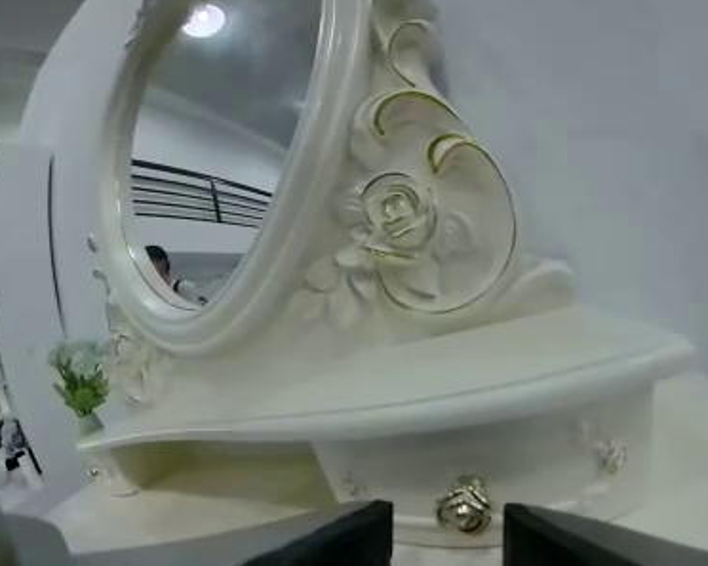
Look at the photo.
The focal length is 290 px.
### What's the distance to the spot at column 488, row 429 from the camera position (meters)? Number only.
0.090

### Where along the depth axis is the spot at column 636, row 452, counting from the camera (meters)? Number only.
0.067

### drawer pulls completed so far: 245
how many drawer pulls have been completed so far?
245 drawer pulls have been completed so far.

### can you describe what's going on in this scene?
a gripper is in front of an ornate cream-white vanity with an oval mirror and carved decoration. a small plant with green leaves and pale flowers sits off to the left, and the mirror reflects a dark railing, a ceiling light and part of a person. the walls around it are plain and pale.

### Which is farther from the spot the photo was taken from, the small metal knob at column 465, row 502 or the closed drawer at column 389, row 462?
closed drawer

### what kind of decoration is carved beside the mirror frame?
a rose with leaves and gold-edged scrolls

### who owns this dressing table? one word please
unknown

